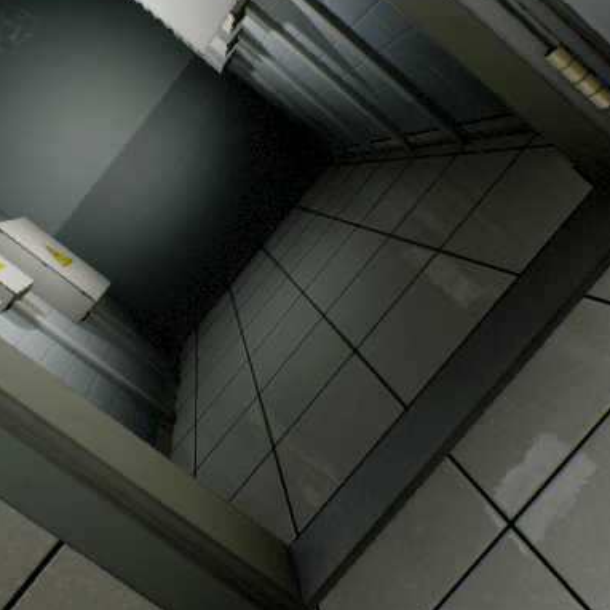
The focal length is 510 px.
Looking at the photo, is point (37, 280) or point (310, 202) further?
point (310, 202)

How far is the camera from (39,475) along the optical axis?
45.7 inches

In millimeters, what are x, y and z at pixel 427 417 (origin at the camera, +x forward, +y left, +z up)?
(1472, -307, -282)

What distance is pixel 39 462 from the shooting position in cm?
115

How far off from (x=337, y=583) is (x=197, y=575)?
351 millimetres

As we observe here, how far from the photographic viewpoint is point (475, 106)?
2.18 meters

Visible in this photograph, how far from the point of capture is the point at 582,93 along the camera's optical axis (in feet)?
4.01

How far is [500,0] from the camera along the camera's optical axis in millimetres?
1120

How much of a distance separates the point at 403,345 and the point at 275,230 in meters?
3.20

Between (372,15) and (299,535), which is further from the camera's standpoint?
(372,15)

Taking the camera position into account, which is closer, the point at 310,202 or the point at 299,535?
the point at 299,535

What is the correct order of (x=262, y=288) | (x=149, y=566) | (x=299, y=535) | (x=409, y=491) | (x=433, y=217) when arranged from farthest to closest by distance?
(x=262, y=288) > (x=433, y=217) > (x=299, y=535) > (x=409, y=491) > (x=149, y=566)

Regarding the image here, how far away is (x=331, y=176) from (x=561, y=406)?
347 centimetres

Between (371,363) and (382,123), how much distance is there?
5.41 feet

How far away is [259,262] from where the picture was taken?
14.8 feet

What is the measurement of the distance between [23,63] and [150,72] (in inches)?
45.7

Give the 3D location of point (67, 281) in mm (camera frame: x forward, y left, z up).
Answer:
(3488, 1716, 168)

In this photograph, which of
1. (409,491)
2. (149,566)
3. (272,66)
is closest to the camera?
(149,566)

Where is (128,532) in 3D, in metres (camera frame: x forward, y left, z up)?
(1.24, 0.42, -0.53)

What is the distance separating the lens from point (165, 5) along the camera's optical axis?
2401 millimetres

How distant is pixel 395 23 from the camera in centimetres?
195

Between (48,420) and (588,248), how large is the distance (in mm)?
1374

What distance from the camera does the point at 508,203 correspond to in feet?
6.12
